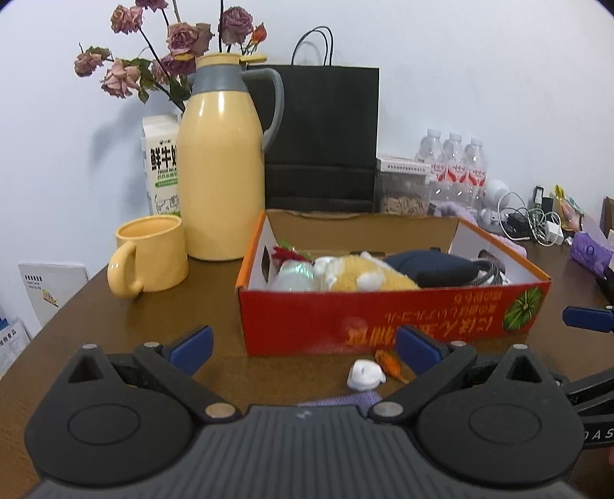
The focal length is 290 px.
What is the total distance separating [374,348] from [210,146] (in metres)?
0.316

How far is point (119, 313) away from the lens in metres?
0.281

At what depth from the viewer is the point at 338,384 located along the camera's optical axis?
0.212 meters

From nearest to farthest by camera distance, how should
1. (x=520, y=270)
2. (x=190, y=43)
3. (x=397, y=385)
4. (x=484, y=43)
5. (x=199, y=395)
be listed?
(x=199, y=395)
(x=397, y=385)
(x=520, y=270)
(x=190, y=43)
(x=484, y=43)

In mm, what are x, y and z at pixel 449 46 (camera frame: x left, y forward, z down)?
(-353, 492, -511)

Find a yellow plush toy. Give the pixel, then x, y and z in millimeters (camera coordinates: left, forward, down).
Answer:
(361,275), at (-44, 224, 15)

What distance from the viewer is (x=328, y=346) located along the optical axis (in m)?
0.235

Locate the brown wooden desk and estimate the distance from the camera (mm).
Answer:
[173, 326], 270 mm

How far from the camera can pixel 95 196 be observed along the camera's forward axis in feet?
2.031

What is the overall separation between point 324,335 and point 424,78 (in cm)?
62.7

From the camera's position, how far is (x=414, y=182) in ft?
1.639

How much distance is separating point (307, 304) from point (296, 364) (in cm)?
6.0

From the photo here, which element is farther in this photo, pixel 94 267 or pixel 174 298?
pixel 94 267

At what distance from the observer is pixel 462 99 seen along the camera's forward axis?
549 mm

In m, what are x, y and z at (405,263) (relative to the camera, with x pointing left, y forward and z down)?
(-0.109, 0.301, 0.008)

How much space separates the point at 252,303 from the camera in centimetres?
21.1

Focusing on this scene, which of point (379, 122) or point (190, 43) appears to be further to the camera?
point (379, 122)

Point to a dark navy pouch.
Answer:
(434,267)

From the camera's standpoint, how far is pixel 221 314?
0.972ft

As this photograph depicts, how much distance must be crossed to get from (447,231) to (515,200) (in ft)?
1.424
